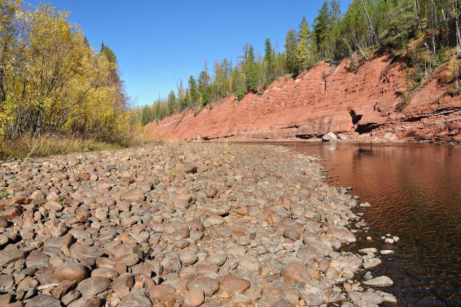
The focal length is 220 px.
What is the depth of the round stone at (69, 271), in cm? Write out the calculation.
Edge pixels: (54, 272), (87, 271)
Real size ≈ 38.5 cm
Apparent size = sqrt((87 - 54)^2 + (272 - 271)^2) = 33 px
Distance = focal length * real size / apparent size = 220 * 38.5 / 33 = 256.7 cm
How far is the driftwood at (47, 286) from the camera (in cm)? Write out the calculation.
Edge pixels: (36, 288), (58, 283)
Real size ≈ 25.4 cm
Apparent size = sqrt((58 - 36)^2 + (288 - 283)^2) = 23 px
Distance = focal length * real size / apparent size = 220 * 25.4 / 23 = 243.0 cm
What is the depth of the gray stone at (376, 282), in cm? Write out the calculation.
Edge pixels: (363, 282), (392, 281)
Real size ≈ 38.5 cm
Apparent size = sqrt((392 - 363)^2 + (282 - 281)^2) = 29 px
Distance = focal length * real size / apparent size = 220 * 38.5 / 29 = 292.1 cm
